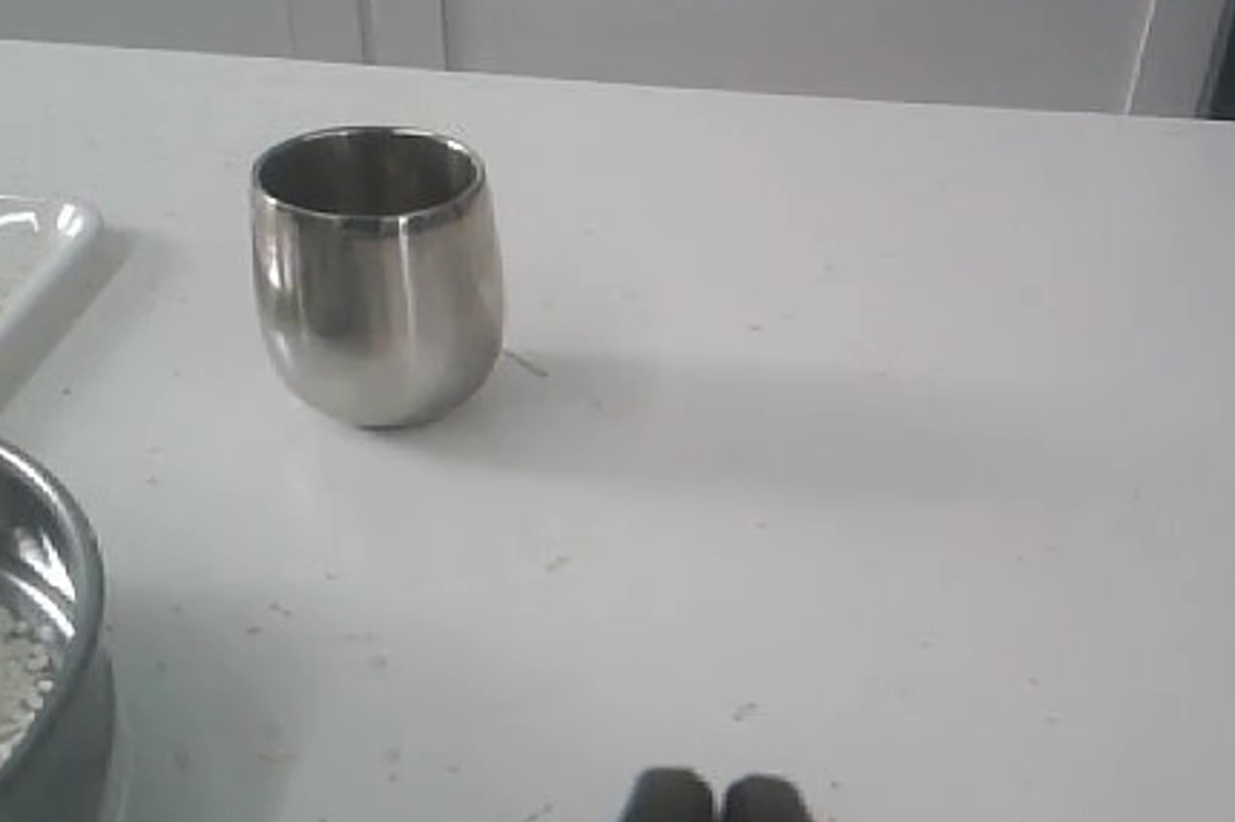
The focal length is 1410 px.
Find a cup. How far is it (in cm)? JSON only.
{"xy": [380, 274], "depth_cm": 40.8}
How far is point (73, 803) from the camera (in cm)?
28.8
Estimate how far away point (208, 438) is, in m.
0.450
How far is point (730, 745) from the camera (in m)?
0.344
